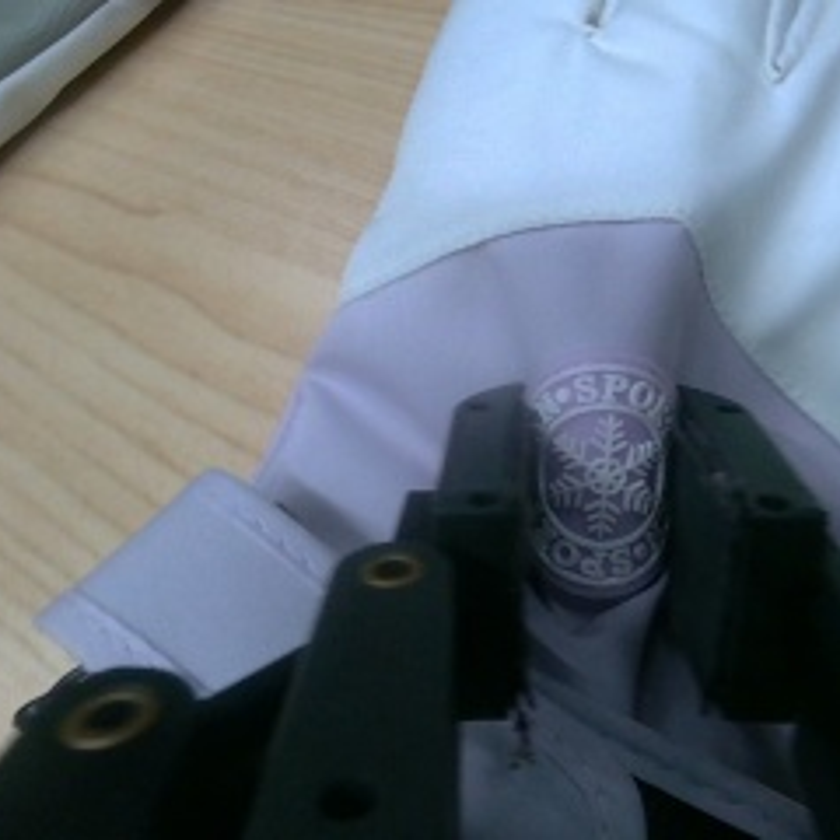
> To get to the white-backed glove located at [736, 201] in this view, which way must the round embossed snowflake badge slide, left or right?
right
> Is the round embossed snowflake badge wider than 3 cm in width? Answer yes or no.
No
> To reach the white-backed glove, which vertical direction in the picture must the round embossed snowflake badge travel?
up
